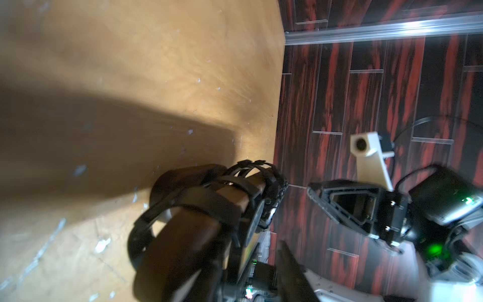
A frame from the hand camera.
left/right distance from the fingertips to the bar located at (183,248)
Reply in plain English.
Measured left/right from the fingertips, the bar located at (183,248) sits 2.8 cm to the left.

